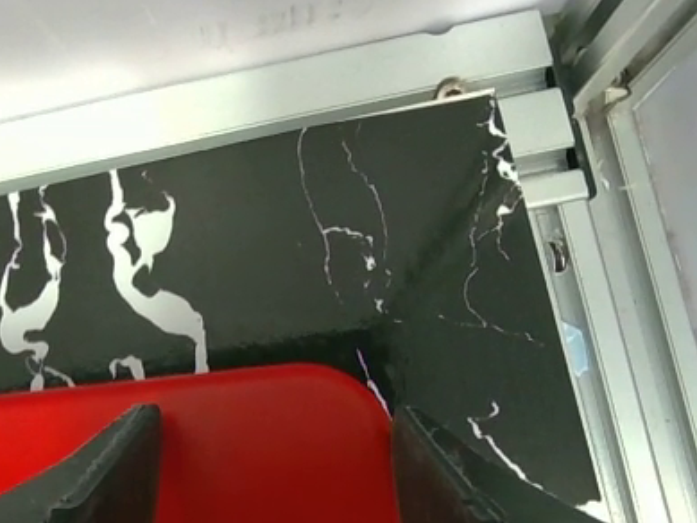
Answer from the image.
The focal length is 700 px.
Input: Is the point at [269, 289] further away from the camera than the point at [301, 520]?
Output: Yes.
Input: Is the point at [215, 353] further away from the camera than the point at [210, 389]?
Output: Yes.
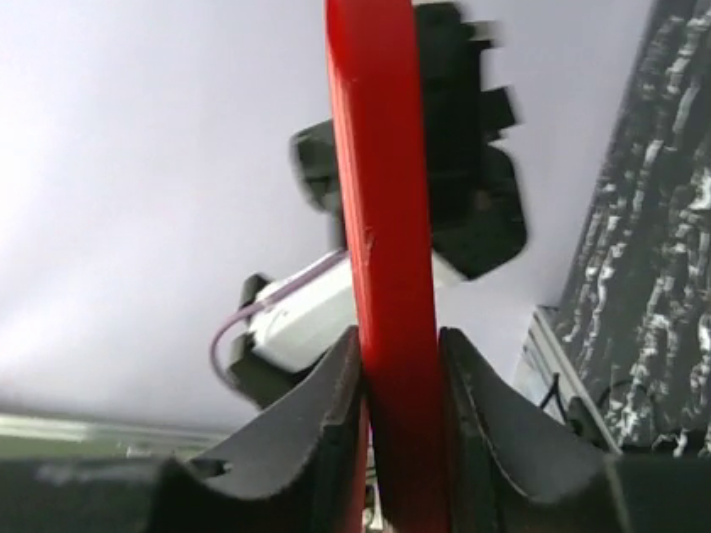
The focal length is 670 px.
Input: Is the point at [610, 291] further away from the camera than the point at [327, 205]?
Output: Yes.
Input: Is the point at [366, 251] further away from the camera than the point at [100, 197]?
Output: No.
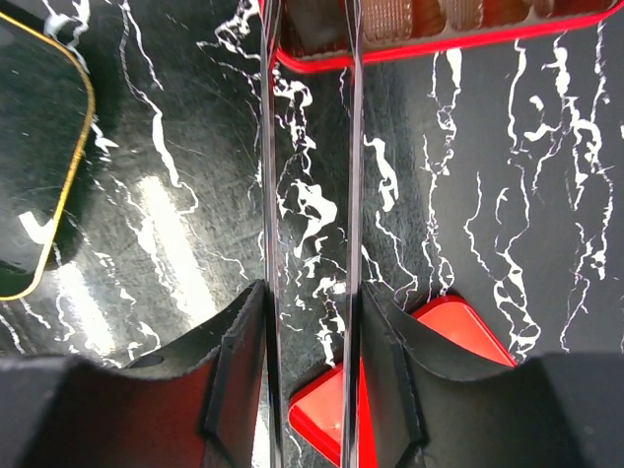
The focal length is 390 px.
Input: Is the point at [605, 239] further away from the camera than the point at [518, 393]?
Output: Yes.
Input: Is the point at [520, 24] further away from the camera than the point at [593, 284]?
Output: No.
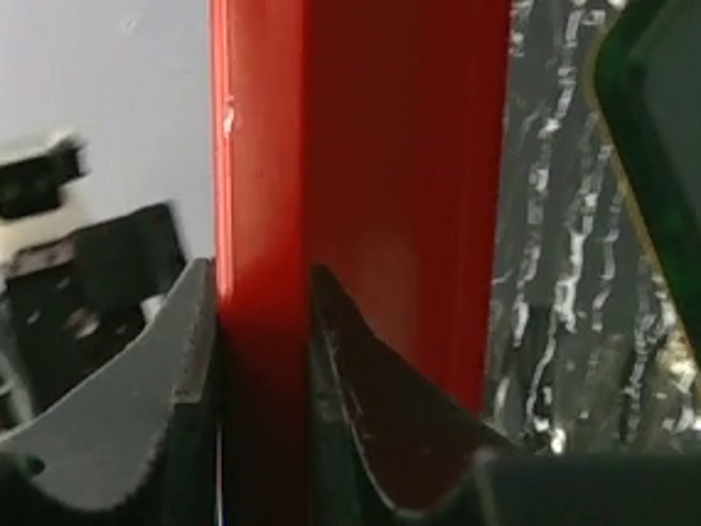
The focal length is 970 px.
Input: Is the point at [141, 224] further away from the camera than the point at [97, 414]?
Output: Yes.
Input: Is the point at [271, 219] further away from the camera than the point at [648, 421]?
Output: No.
